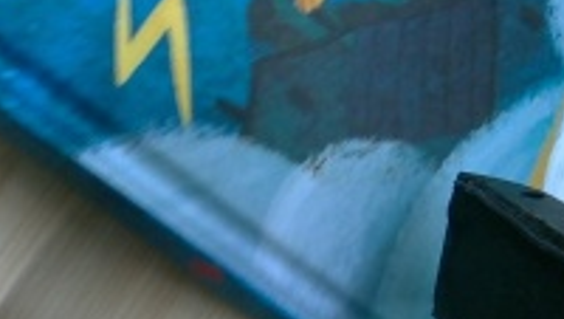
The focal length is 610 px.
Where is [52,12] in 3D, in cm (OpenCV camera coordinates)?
(-4.1, -2.6, 10.7)

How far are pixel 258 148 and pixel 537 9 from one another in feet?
0.20

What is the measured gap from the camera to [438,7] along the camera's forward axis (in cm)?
12.2

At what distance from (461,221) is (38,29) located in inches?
3.06

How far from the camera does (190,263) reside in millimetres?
112

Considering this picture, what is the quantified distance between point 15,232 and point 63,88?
0.093ft

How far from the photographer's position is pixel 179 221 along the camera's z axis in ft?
0.35

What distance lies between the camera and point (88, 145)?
110 mm

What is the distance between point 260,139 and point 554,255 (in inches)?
1.90

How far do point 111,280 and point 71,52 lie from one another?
0.140 ft

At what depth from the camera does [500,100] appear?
12.1cm

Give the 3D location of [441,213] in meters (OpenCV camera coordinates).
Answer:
(0.027, 0.010, 0.112)

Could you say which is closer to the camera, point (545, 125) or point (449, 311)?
point (449, 311)

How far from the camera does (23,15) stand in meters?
0.11

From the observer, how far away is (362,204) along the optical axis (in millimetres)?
109

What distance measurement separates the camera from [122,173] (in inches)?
4.30

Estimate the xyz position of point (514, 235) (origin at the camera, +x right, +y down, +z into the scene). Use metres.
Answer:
(0.030, 0.010, 0.086)

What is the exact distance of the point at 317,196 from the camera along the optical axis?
10.7cm

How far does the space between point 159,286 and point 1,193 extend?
36 millimetres
